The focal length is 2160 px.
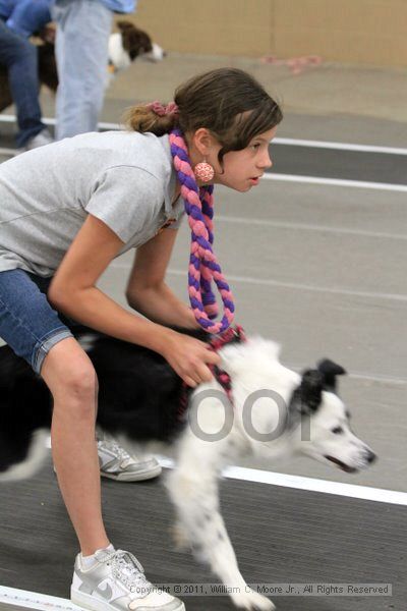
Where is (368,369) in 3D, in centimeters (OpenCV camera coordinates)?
(72, 28, 940)

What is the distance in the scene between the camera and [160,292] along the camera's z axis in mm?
6922

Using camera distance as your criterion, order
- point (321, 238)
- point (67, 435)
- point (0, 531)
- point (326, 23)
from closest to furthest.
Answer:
point (67, 435)
point (0, 531)
point (321, 238)
point (326, 23)

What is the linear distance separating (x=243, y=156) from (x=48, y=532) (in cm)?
163

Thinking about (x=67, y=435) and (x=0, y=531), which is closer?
(x=67, y=435)

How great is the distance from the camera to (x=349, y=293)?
36.4 ft

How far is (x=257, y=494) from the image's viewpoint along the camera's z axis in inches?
292

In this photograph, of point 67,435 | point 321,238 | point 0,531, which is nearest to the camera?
point 67,435

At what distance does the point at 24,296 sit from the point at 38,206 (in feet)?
0.92

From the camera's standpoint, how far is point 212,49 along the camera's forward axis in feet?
73.6

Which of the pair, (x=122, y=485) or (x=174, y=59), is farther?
(x=174, y=59)

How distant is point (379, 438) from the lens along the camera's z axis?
8.21 meters

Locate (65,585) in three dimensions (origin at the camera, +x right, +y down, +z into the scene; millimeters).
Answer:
(-406, 823, 6352)

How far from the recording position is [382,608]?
6.13 meters

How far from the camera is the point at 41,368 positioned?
580cm

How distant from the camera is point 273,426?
232 inches

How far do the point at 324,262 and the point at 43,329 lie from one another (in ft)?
20.7

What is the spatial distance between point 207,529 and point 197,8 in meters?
16.8

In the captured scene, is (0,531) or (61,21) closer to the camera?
(0,531)

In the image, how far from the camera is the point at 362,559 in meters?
6.61

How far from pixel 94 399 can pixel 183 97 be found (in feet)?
2.89

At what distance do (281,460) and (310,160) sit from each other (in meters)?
9.70

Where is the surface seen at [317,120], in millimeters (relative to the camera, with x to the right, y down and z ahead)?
(961, -1550, 18094)
